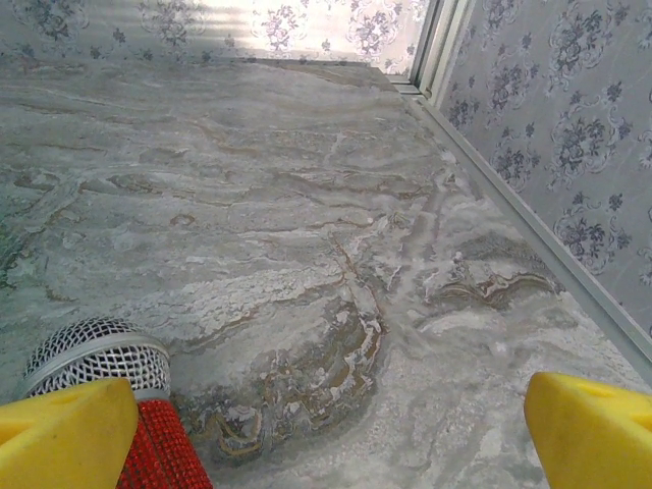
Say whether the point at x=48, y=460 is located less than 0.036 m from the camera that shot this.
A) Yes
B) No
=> B) No
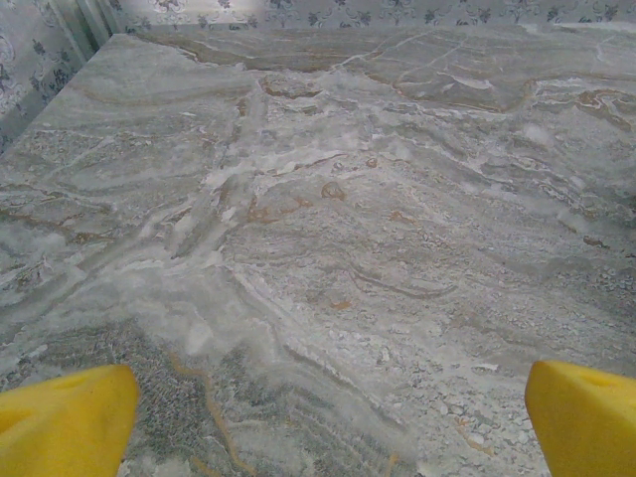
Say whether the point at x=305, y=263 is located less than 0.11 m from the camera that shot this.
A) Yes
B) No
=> B) No
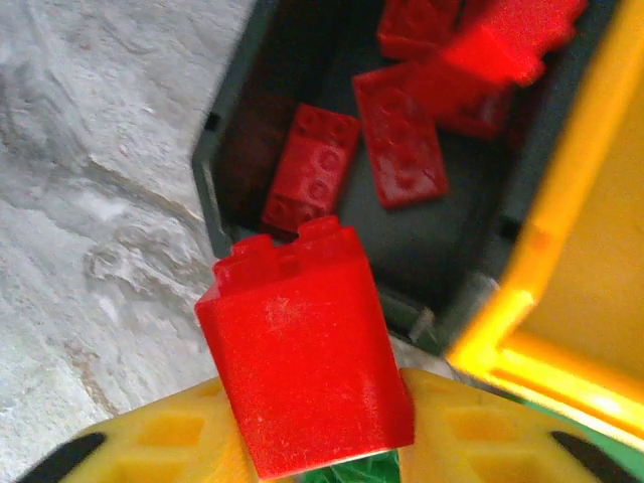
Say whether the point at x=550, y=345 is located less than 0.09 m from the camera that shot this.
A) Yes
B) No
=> B) No
